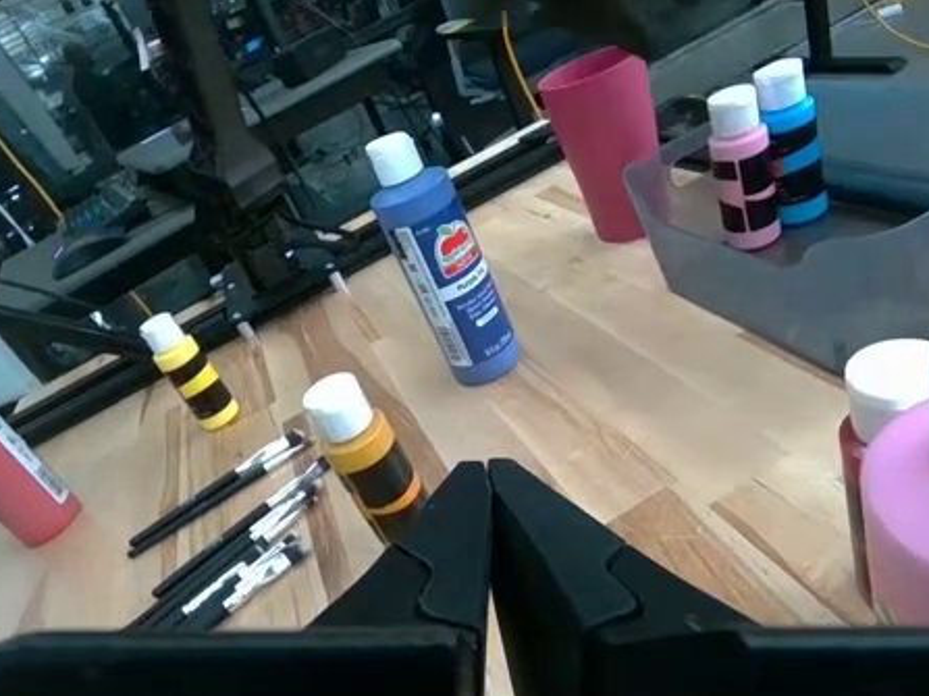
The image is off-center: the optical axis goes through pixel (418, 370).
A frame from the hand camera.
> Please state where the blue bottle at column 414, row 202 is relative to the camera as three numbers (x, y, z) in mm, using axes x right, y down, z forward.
(-10, -96, 384)
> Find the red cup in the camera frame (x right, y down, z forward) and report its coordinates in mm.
(112, -193, 462)
